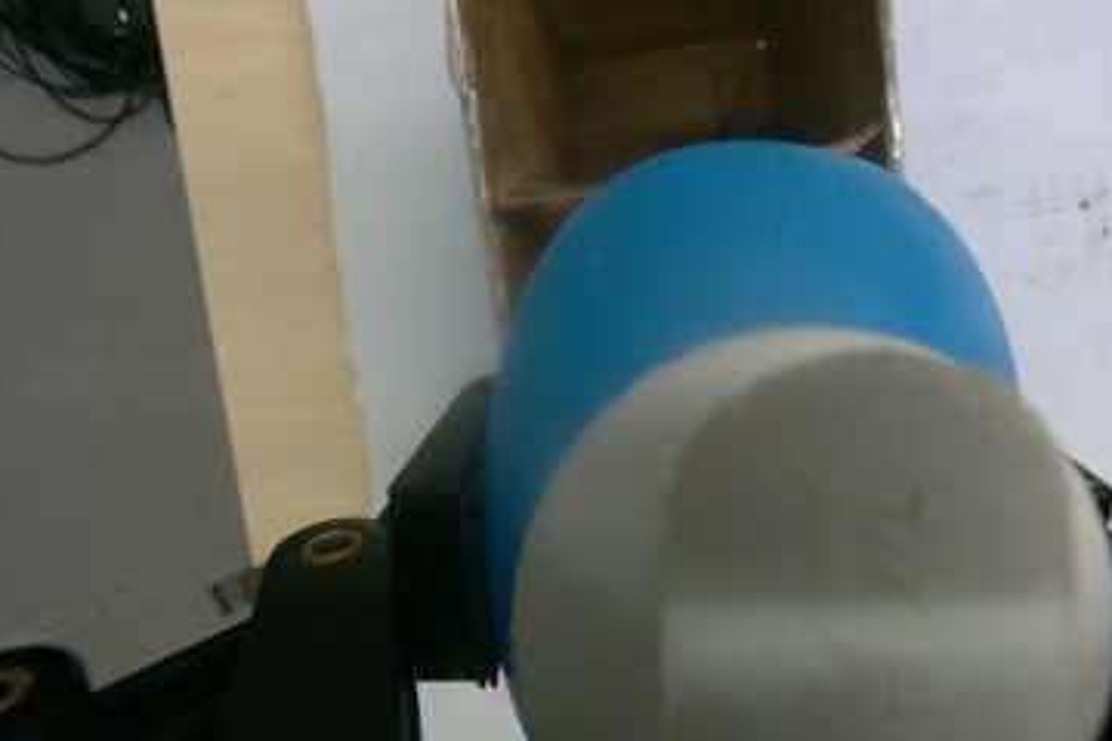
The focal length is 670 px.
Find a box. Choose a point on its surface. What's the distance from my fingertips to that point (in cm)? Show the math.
Where the fingertips would meet: pixel (703, 415), depth ~ 11.4 cm
Box: pixel (603, 84), depth ~ 32.5 cm
Ahead = object depth - fingertip depth = 32.5 - 11.4 = 21.1 cm
Right of the fingertips ~ -3.0 cm
Down from the fingertips ~ -14.7 cm
Straight-line distance = sqrt(ahead**2 + right**2 + down**2) = sqrt(21.1**2 + (-3.0)**2 + (-14.7)**2) = 25.9 cm
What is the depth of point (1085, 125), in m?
0.320
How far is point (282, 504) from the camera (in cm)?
37.6
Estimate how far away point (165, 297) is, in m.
1.037
